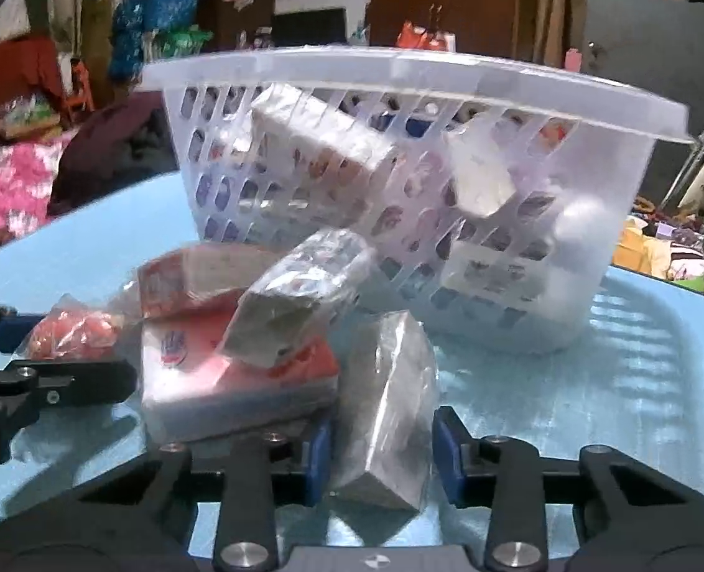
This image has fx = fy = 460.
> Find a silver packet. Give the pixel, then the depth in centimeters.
(x=387, y=416), 12.7 cm
